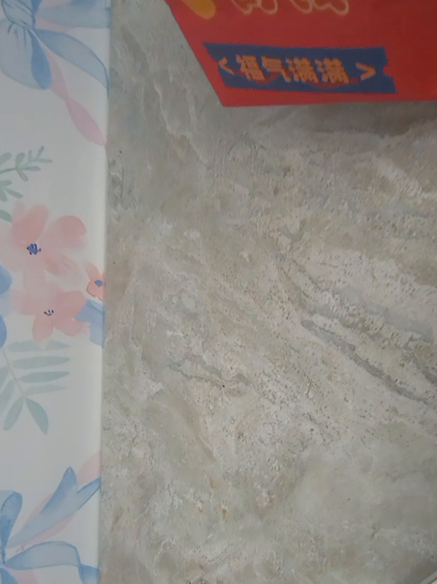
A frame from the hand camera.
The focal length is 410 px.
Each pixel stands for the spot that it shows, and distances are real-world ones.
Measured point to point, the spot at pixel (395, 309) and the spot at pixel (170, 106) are 29.6 centimetres apart.
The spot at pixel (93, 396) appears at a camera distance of 48.2 centimetres.
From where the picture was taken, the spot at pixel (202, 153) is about 38.4 centimetres away.
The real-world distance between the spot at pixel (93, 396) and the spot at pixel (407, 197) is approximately 38.2 centimetres.
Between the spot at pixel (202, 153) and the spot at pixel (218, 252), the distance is 8.9 centimetres.
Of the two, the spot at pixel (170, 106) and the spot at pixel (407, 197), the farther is the spot at pixel (170, 106).
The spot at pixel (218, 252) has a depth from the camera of 34.4 centimetres.
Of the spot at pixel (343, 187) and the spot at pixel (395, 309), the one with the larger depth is the spot at pixel (343, 187).
